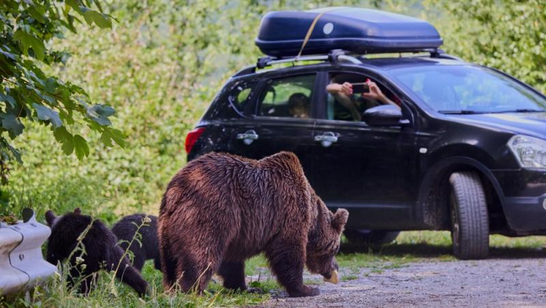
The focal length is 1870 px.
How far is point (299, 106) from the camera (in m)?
19.859
